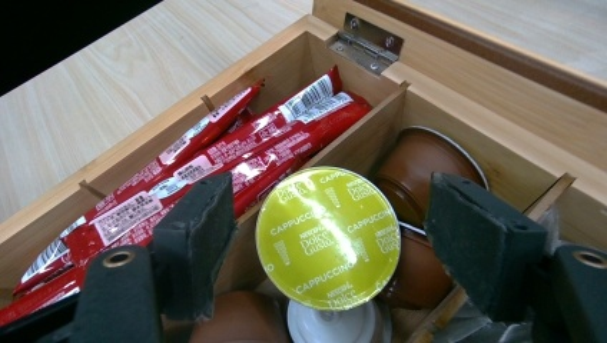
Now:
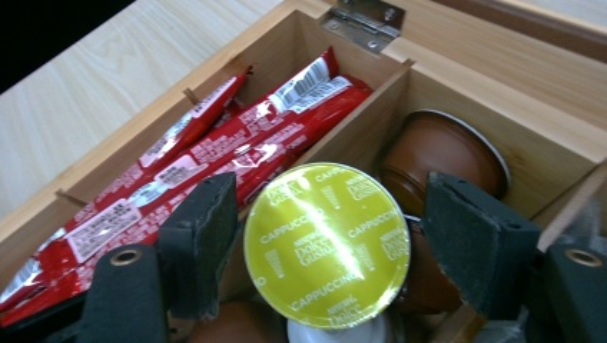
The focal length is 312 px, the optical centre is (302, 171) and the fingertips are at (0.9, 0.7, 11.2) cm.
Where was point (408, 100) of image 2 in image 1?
[403, 117]
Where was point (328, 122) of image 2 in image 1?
[332, 132]
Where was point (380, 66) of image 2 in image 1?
[379, 86]
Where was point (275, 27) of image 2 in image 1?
[287, 46]
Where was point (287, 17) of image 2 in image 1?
[297, 37]
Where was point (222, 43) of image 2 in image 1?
[232, 55]
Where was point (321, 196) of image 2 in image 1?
[324, 196]
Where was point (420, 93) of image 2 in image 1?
[413, 112]
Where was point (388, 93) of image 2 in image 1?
[386, 110]
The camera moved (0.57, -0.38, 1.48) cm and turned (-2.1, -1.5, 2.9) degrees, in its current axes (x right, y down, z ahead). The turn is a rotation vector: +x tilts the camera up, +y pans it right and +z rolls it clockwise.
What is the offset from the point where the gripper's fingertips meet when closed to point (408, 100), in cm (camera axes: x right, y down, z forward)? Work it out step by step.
Same point in image 1: (403, 117)
Lens distortion: small
Without the rotation = (403, 117) rotated by (2.1, 1.5, -2.9) degrees = (410, 99)
Shift in x = 410 - 408 = 2 px, too small to triangulate
Depth ≈ 13.4 cm
Right of the camera = (x - centre x) × depth / focal length = (408 - 302) × 13.4 / 312 = 4.6 cm
Down from the camera = (y - centre y) × depth / focal length = (100 - 171) × 13.4 / 312 = -3.0 cm
From the fingertips = (right, down, depth) - fingertips = (4.6, -3.0, 13.4) - (0.9, 0.7, 11.2) = (3.7, -3.7, 2.2) cm
Between the fingers? no
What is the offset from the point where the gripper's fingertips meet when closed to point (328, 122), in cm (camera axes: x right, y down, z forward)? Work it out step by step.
Same point in image 1: (332, 132)
Lens distortion: small
Without the rotation = (332, 132) rotated by (2.1, 1.5, -2.9) degrees = (338, 119)
Shift in x = 338 - 328 = 10 px
Pixels from centre = 338 - 302 = 36 px
Depth = (focal length × move right - pixels from centre × move ahead) / shift = (312 × 0.57 - 36 × 1.48) / 10 = (177.84 - 53.28) / 10 = 124.56 / 10 = 12.5 cm
Right of the camera = (x - centre x) × depth / focal length = (328 - 302) × 12.5 / 312 = 1.0 cm
Down from the camera = (y - centre y) × depth / focal length = (122 - 171) × 12.5 / 312 = -2.0 cm
From the fingertips = (right, down, depth) - fingertips = (1.0, -2.0, 12.5) - (0.9, 0.7, 11.2) = (0.1, -2.7, 1.3) cm
Between the fingers? no
